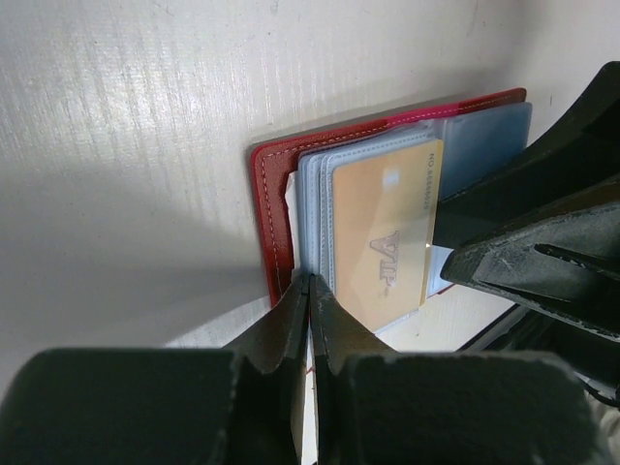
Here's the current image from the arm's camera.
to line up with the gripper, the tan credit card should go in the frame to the left.
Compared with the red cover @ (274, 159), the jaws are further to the right in the image.
